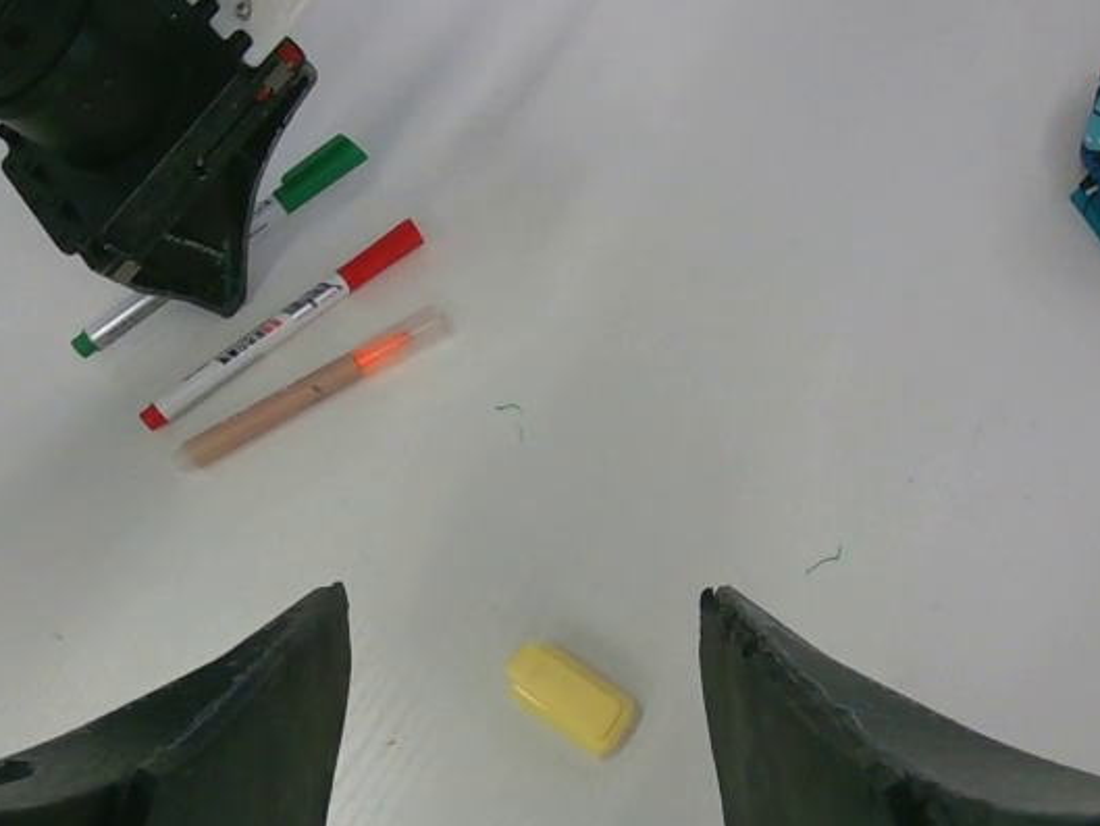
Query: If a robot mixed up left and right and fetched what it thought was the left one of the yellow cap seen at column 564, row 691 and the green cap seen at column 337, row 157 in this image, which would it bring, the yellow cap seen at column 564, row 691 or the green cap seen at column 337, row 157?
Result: the yellow cap
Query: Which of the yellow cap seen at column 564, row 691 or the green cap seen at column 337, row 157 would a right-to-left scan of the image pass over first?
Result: the yellow cap
